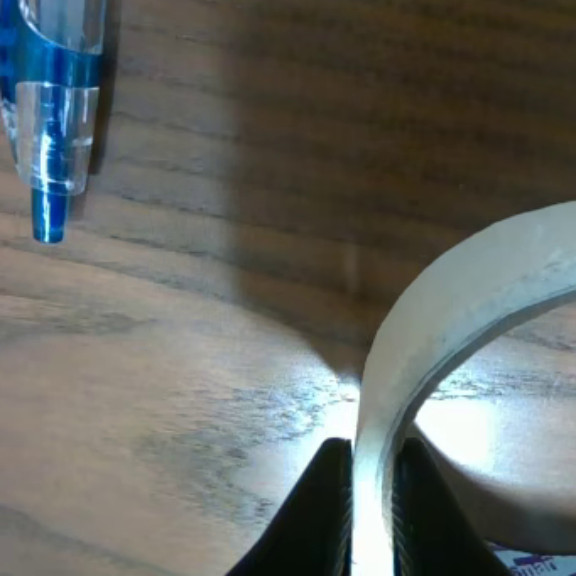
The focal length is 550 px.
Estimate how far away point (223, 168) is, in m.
0.096
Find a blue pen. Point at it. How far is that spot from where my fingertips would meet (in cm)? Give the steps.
Where the fingertips would meet: pixel (362, 466), depth ≈ 9.5 cm
Blue pen: pixel (51, 27), depth ≈ 7.9 cm
Forward = object depth − fingertip depth = 7.9 − 9.5 = -1.6 cm
Right of the fingertips ≈ -4.5 cm
Down from the fingertips ≈ -6.9 cm
Straight-line distance = √(forward² + right² + down²) = √((-1.6)² + (-4.5)² + (-6.9)²) = 8.4 cm
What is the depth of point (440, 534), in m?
0.062
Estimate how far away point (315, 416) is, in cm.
11.4
